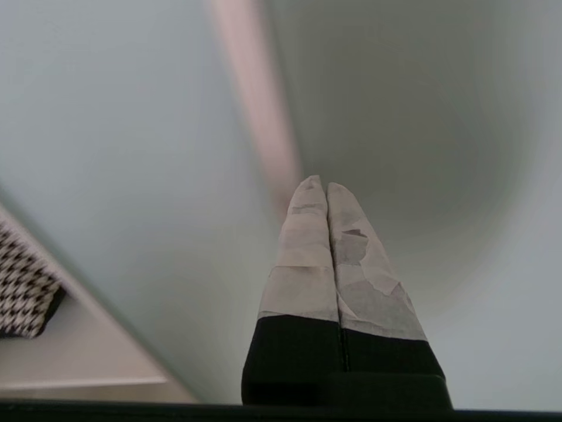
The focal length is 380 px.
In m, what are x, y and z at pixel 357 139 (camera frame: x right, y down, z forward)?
(0.034, -0.032, 0.168)

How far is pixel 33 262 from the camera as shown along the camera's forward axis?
0.579 meters

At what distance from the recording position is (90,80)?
0.533ft

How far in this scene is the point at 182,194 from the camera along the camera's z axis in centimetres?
20.1

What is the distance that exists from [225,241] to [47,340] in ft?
1.727

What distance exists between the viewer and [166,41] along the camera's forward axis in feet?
0.492

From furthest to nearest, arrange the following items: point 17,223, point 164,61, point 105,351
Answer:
point 105,351 > point 17,223 > point 164,61

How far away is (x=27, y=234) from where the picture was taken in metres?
0.229

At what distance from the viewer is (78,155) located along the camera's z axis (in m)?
0.189

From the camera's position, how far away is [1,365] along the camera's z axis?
573 millimetres

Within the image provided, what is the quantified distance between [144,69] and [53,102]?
0.048 meters

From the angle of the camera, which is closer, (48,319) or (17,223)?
(17,223)

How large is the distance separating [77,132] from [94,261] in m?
0.098

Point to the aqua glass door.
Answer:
(438, 146)

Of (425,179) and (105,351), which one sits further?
(105,351)

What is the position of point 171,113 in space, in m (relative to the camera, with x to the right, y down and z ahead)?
(-0.049, -0.044, 0.171)

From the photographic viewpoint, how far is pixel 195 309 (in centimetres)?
27.1
